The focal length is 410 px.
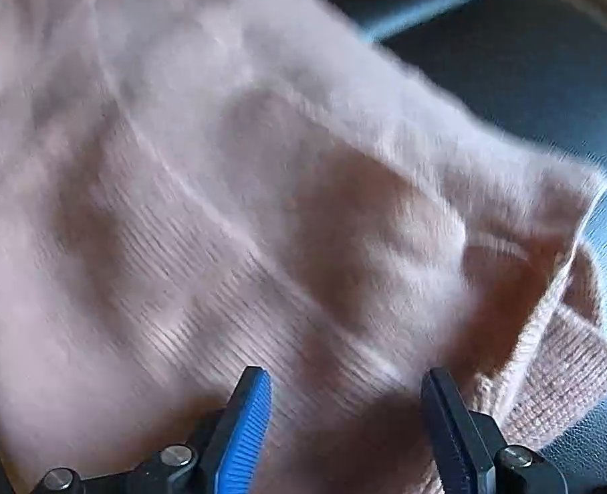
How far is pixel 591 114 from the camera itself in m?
0.193

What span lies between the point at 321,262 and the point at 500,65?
0.595ft

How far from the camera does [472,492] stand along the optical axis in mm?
57

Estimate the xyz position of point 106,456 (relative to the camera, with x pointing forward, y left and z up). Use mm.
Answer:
(104, 62, -63)

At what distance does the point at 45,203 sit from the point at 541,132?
23.3cm

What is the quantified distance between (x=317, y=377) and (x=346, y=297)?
2.5cm

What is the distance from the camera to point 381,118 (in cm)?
15.3

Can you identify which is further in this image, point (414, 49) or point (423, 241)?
point (414, 49)

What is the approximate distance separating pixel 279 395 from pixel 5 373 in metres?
0.096

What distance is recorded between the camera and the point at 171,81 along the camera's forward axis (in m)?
0.153

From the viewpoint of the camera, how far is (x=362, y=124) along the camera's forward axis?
5.87 inches

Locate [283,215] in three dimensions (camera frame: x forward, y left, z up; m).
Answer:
(0.135, 0.007, 0.010)

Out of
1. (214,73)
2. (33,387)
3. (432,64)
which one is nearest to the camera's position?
(33,387)

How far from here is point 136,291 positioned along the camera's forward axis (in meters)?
0.120

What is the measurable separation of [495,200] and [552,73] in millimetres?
149

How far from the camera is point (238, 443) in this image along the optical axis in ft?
0.245

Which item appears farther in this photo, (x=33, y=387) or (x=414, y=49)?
(x=414, y=49)

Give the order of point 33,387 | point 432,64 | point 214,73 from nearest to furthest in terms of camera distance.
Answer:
point 33,387 → point 214,73 → point 432,64

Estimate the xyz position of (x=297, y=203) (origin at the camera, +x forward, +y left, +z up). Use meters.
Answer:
(0.137, 0.002, 0.014)

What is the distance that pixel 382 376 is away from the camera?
4.36 inches

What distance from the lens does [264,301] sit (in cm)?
12.1

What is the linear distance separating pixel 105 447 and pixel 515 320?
0.131m
